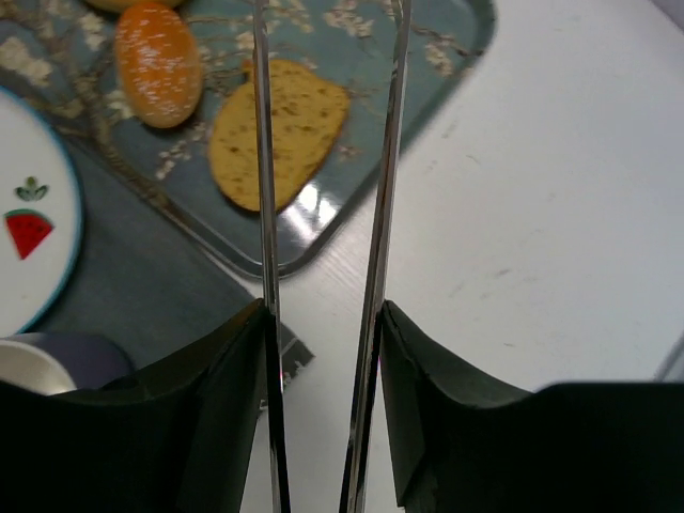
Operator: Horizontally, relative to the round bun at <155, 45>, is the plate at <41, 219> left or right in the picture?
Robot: left
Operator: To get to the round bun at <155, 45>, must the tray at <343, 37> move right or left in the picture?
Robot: left
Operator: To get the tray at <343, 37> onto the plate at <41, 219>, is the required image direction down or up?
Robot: down
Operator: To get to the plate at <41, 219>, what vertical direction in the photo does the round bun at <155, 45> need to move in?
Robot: down
